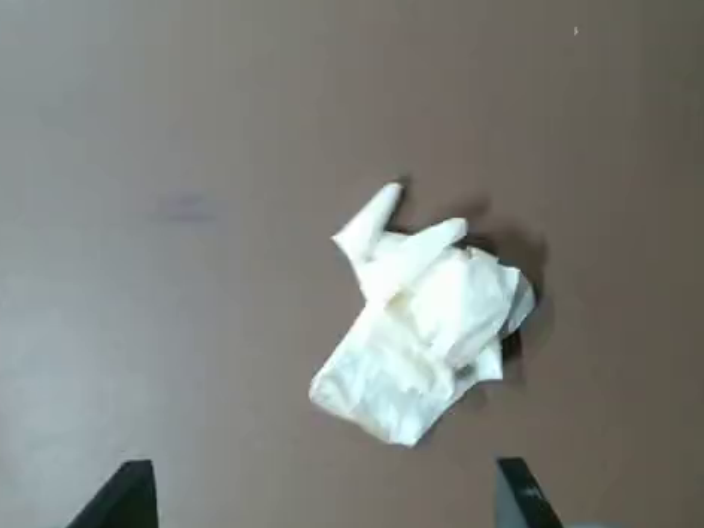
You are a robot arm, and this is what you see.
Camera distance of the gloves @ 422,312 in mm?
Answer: roughly 369 mm
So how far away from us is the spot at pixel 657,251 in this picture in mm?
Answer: roughly 372 mm
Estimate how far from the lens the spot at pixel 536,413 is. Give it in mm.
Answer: roughly 397 mm
